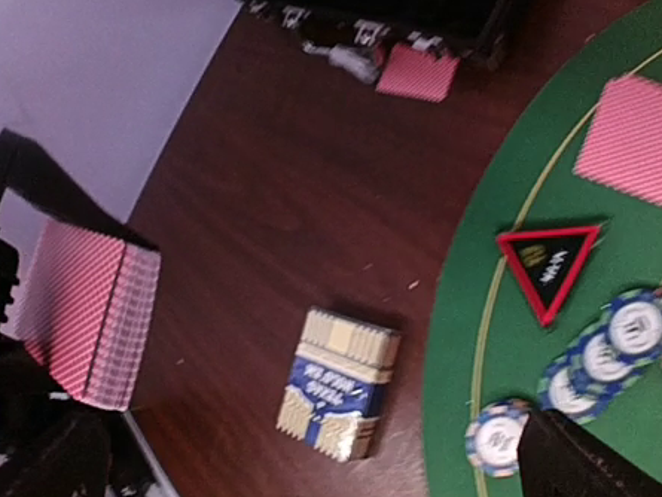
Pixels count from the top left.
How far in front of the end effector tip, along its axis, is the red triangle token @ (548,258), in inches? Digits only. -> 6.1
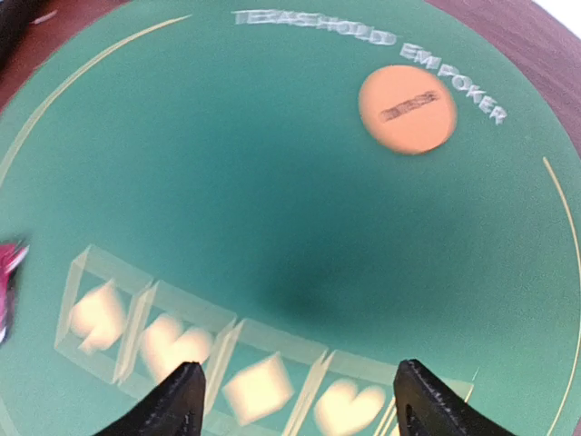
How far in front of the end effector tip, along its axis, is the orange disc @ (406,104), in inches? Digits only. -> 3.6
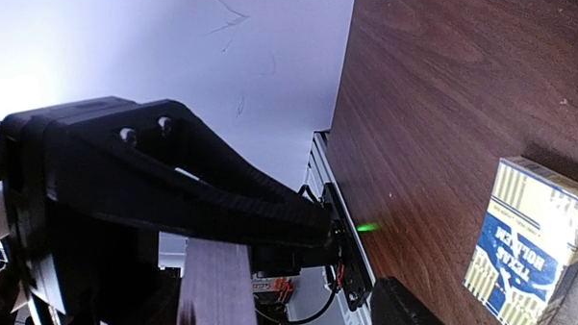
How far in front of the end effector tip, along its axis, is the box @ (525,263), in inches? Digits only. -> 1.0
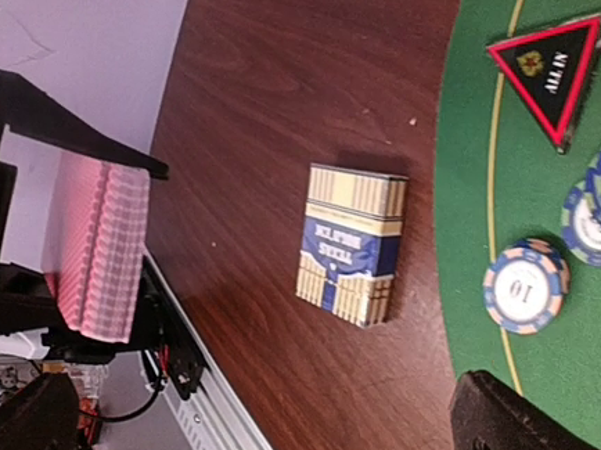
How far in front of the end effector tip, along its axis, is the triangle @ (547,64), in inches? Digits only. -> 4.8
